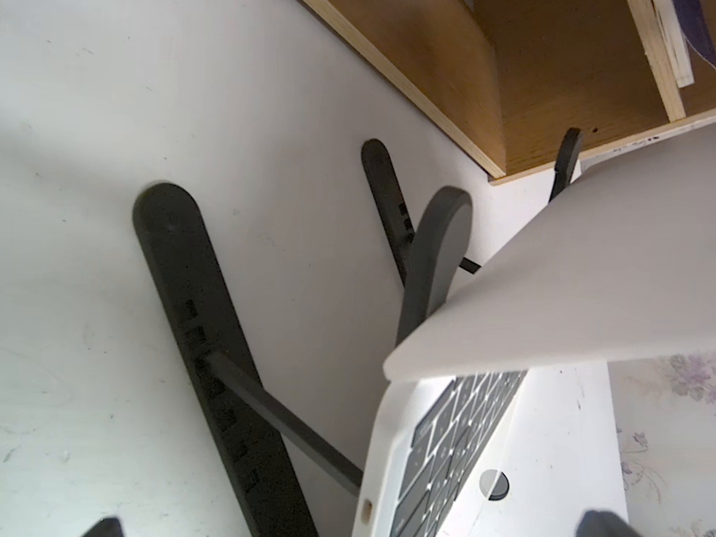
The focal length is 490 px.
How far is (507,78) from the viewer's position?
0.513 m

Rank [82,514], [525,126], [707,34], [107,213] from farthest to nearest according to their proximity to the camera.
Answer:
1. [525,126]
2. [707,34]
3. [107,213]
4. [82,514]

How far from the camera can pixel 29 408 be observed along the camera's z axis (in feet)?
0.525

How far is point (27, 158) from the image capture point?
17.2cm

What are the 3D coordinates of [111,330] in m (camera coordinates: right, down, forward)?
(-0.092, 0.021, 0.184)

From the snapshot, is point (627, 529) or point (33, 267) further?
point (33, 267)

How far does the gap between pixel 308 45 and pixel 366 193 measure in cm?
9.4

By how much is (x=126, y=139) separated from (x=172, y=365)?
0.089 metres

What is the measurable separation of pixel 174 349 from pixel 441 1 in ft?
1.223

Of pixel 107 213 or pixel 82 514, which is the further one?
pixel 107 213

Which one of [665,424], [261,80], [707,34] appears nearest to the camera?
[261,80]

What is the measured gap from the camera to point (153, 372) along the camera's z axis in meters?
0.193

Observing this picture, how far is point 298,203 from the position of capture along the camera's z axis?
10.85 inches

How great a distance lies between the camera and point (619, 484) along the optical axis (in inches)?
26.75

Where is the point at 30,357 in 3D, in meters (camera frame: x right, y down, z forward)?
(-0.108, 0.027, 0.162)

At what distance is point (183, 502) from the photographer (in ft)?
0.636

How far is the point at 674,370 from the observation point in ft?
2.573

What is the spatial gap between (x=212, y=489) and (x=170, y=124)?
148mm

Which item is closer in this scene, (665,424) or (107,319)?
(107,319)

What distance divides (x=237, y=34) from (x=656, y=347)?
0.246 m

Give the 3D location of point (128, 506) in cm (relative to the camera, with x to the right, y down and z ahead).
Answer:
(-8.2, 8.0, 17.7)

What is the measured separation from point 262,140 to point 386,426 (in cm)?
18.6

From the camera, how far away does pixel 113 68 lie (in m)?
0.203
